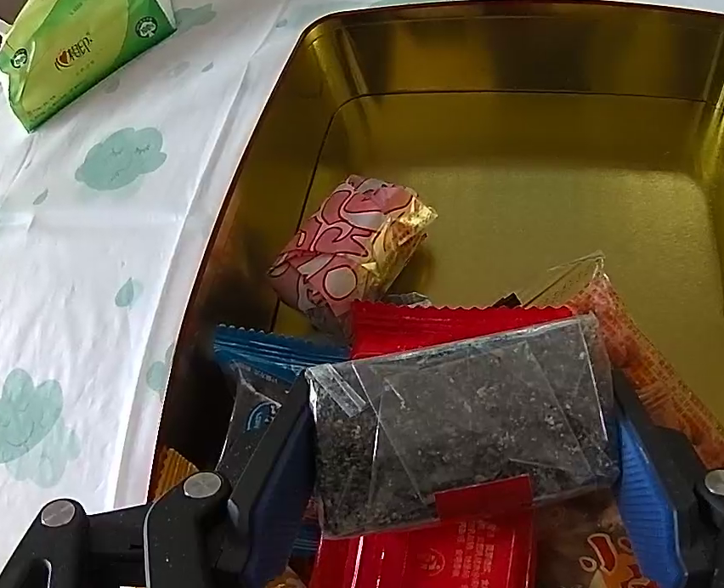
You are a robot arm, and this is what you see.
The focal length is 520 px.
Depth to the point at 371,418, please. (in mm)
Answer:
Estimated at 101 mm.
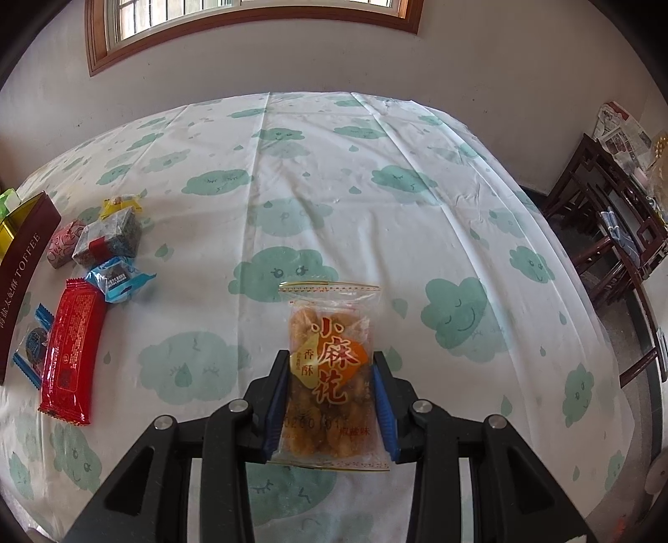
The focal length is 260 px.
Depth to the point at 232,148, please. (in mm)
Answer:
Estimated at 254 mm.
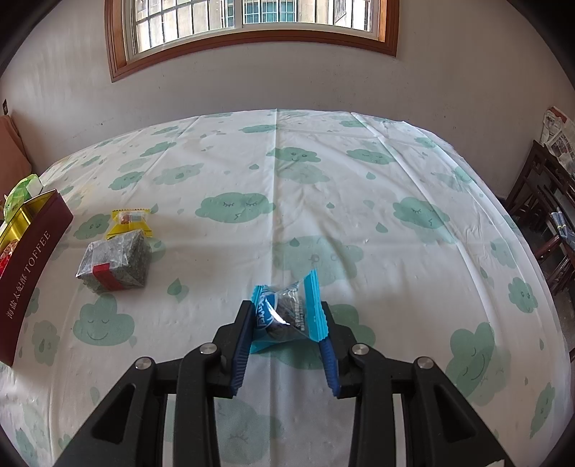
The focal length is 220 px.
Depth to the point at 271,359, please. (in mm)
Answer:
Estimated at 111 mm.
